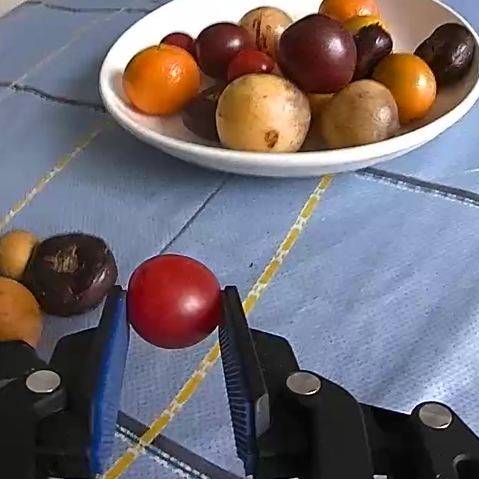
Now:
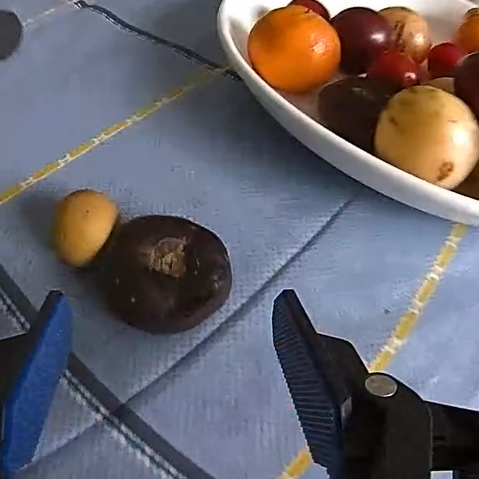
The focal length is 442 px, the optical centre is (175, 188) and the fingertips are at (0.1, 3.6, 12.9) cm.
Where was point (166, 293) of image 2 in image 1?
[64, 284]
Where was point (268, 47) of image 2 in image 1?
[134, 86]
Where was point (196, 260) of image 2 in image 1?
[84, 258]
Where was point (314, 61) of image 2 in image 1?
[170, 85]
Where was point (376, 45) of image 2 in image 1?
[231, 51]
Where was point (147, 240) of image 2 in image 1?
[51, 253]
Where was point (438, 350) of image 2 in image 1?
[304, 285]
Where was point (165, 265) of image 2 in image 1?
[64, 267]
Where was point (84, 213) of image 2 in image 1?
[12, 246]
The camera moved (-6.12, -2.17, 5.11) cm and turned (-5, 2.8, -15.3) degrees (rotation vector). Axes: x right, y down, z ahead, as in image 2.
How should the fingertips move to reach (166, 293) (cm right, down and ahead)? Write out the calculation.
Match in image 1: (64, 284)
Lens distortion: small
With the camera's turn undone = (64, 284) rotated by (5, -2.8, 15.3) degrees = (26, 210)
Shift in x = 26 − 166 = -140 px
Pixels from centre = 26 − 175 = -149 px
Depth = (focal length × move right − pixels from centre × move ahead) / shift = (442 × (-6.12) − (-149) × 5.11) / (-140) = (-2705.04 − (-761.39)) / (-140) = -1943.65 / (-140) = 13.9 cm
Right of the camera = (x − centre x) × depth / focal length = (166 − 175) × 13.9 / 442 = -0.3 cm
Down from the camera = (y − centre y) × depth / focal length = (293 − 188) × 13.9 / 442 = 3.3 cm
Offset = (right, down, depth) − fingertips = (-0.3, 3.3, 13.9) − (0.1, 3.6, 12.9) = (-0.4, -0.3, 1.0) cm
Between the fingers? maybe
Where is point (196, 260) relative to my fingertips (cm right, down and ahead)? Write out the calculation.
Match in image 1: (84, 258)
Lens distortion: small
With the camera's turn undone = (84, 258) rotated by (5, -2.8, 15.3) degrees = (52, 191)
Shift in x = 52 − 196 = -144 px
Pixels from centre = 52 − 175 = -123 px
Depth = (focal length × move right − pixels from centre × move ahead) / shift = (442 × (-6.12) − (-123) × 5.11) / (-144) = (-2705.04 − (-628.53)) / (-144) = -2076.51 / (-144) = 14.4 cm
Right of the camera = (x − centre x) × depth / focal length = (196 − 175) × 14.4 / 442 = 0.7 cm
Down from the camera = (y − centre y) × depth / focal length = (260 − 188) × 14.4 / 442 = 2.3 cm
Offset = (right, down, depth) − fingertips = (0.7, 2.3, 14.4) − (0.1, 3.6, 12.9) = (0.6, -1.3, 1.5) cm
Between the fingers? no
